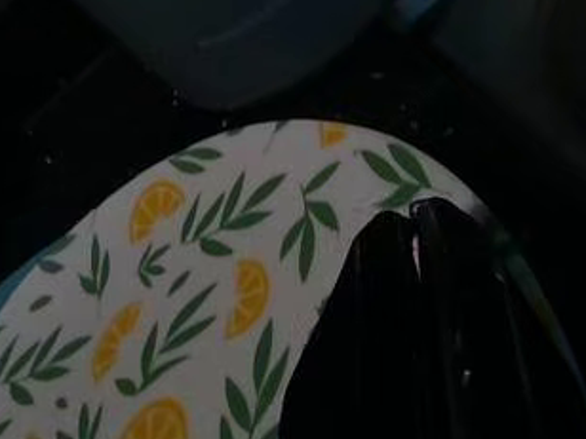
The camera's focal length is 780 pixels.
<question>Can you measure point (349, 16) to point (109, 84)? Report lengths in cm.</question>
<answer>12.6 centimetres</answer>
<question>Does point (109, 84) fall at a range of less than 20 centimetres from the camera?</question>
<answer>no</answer>
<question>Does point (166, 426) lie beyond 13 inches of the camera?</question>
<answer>no</answer>
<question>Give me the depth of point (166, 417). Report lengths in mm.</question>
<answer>169 millimetres</answer>
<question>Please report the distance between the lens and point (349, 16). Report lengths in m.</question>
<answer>0.226 metres</answer>
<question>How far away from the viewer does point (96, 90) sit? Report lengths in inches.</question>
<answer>12.5 inches</answer>
